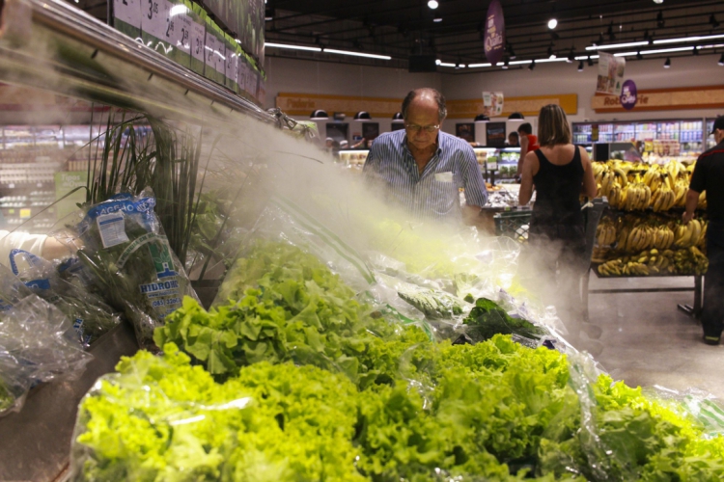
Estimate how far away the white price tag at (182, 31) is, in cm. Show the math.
Opposite edges: (179, 2), (187, 53)
Physical size ≈ 18.4 cm
Apparent size = sqrt((187 - 179)^2 + (53 - 2)^2) = 52 px
Focal length ≈ 580 px
Depth = focal length * physical size / apparent size = 580 * 18.4 / 52 = 205.2 cm
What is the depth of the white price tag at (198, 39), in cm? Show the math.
Opposite edges: (198, 22), (197, 59)
Physical size ≈ 14.5 cm
Apparent size = sqrt((198 - 197)^2 + (59 - 22)^2) = 37 px
Depth = focal length * physical size / apparent size = 580 * 14.5 / 37 = 227.3 cm
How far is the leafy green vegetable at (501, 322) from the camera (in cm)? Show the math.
Opposite edges: (475, 302), (539, 338)
Physical size ≈ 23.7 cm
Apparent size = sqrt((539 - 475)^2 + (338 - 302)^2) = 73 px
Depth = focal length * physical size / apparent size = 580 * 23.7 / 73 = 188.3 cm
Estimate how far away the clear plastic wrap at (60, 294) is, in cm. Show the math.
Opposite edges: (13, 249), (100, 336)
Physical size ≈ 33.2 cm
Apparent size = sqrt((100 - 13)^2 + (336 - 249)^2) = 123 px
Depth = focal length * physical size / apparent size = 580 * 33.2 / 123 = 156.6 cm
